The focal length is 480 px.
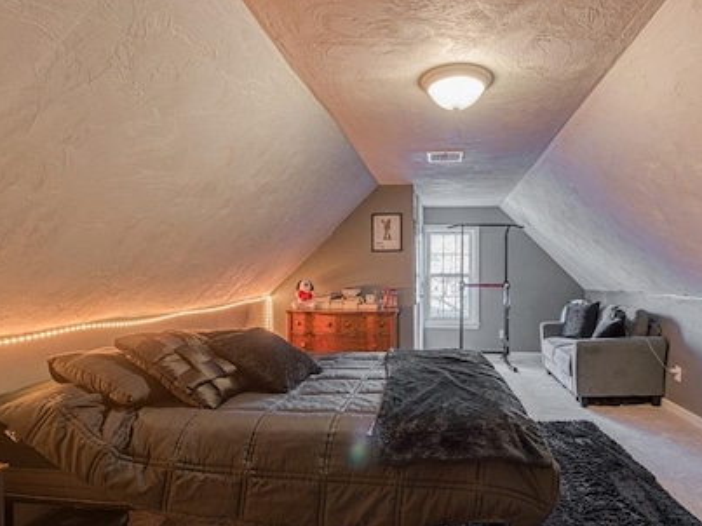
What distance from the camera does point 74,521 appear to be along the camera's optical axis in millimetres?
2379

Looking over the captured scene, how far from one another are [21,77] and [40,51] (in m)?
0.09

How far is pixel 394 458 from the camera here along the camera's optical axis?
182 cm

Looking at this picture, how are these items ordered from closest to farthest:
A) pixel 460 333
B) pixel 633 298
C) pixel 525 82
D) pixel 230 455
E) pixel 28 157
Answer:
pixel 28 157 → pixel 230 455 → pixel 525 82 → pixel 633 298 → pixel 460 333

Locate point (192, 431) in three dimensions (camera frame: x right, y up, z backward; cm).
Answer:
(-66, -72, -212)

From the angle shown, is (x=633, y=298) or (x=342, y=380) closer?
(x=342, y=380)

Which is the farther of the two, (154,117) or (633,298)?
(633,298)

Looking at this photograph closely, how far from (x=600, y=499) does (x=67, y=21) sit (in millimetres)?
3135

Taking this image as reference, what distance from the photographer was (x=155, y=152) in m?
2.14

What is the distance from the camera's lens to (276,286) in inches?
215

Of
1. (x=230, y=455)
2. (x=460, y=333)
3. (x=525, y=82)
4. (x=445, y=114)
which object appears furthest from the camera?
(x=460, y=333)

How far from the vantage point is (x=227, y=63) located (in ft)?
6.79

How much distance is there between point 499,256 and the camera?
23.3ft

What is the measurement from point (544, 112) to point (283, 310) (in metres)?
3.61

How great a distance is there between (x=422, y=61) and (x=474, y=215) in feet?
16.9

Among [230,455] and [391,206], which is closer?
[230,455]

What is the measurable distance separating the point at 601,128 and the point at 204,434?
2.71m

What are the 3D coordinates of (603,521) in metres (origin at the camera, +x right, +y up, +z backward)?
(1.30, -1.33, -2.28)

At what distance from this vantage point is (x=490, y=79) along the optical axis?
2.38 metres

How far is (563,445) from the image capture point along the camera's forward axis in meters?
3.32

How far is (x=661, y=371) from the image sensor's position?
4.18m

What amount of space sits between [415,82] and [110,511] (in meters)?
2.60

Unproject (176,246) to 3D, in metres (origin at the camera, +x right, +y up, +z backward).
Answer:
(-1.01, 0.09, -2.99)
